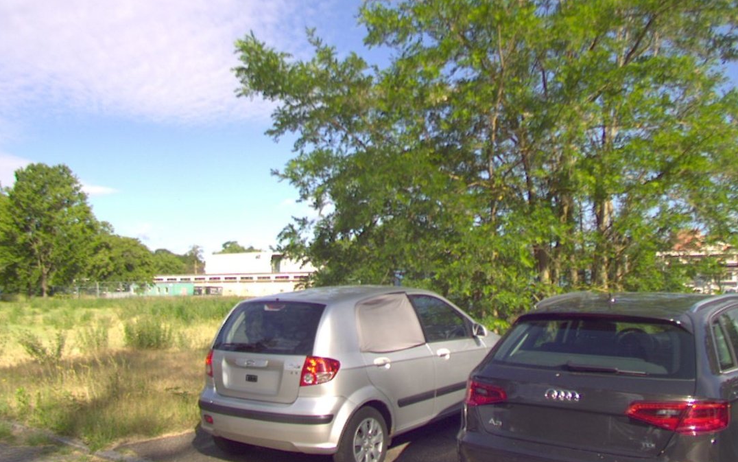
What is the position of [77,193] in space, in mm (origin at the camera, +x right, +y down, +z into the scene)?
(-25119, -3143, 58877)

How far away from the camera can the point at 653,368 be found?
11.6 feet

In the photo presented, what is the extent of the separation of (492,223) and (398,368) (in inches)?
218

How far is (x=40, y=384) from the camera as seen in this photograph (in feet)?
34.1

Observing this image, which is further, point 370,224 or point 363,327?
point 370,224

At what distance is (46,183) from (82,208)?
10.6ft

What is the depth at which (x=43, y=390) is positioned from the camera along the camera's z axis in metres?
8.85

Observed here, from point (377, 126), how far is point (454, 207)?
1863 millimetres

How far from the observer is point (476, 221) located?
945 cm

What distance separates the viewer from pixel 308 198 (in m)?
12.5

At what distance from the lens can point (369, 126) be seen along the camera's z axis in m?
9.84

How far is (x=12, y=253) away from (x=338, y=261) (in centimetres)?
5543

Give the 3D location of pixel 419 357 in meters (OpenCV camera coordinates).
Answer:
(0.43, 1.06, 5.86)

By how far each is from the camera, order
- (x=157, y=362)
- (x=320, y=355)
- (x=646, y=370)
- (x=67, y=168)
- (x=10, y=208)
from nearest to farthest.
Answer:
1. (x=646, y=370)
2. (x=320, y=355)
3. (x=157, y=362)
4. (x=10, y=208)
5. (x=67, y=168)

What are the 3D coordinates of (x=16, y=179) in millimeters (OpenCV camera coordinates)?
(-28663, -4014, 55595)

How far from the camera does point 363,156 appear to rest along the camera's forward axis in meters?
9.26

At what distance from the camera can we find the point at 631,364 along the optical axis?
3650mm

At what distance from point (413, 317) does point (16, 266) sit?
5647 centimetres

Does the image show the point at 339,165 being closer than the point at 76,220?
Yes

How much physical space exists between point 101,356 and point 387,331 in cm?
1014

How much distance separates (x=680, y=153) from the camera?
10.4m

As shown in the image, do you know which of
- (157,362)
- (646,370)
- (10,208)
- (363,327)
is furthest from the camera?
(10,208)

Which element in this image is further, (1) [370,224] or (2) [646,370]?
(1) [370,224]
